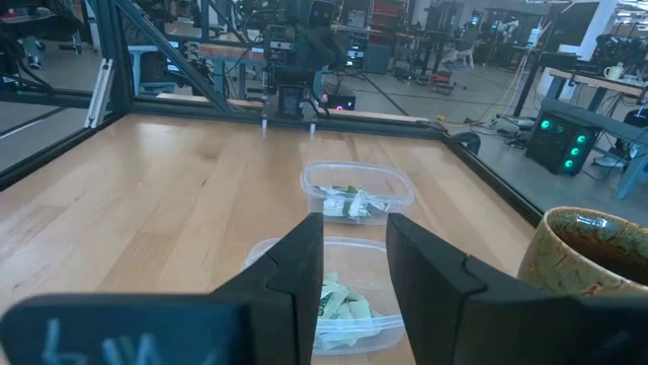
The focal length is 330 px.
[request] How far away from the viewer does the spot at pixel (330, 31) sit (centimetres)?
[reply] 55.1 cm
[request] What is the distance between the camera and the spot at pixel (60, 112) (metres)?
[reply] 0.664 m
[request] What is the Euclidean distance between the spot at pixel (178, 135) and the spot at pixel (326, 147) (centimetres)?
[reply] 28.5 cm
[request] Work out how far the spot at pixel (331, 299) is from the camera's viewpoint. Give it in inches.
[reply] 11.2 in
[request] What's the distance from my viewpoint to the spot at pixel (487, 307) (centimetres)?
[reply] 5.5 cm
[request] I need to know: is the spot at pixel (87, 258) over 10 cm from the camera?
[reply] Yes
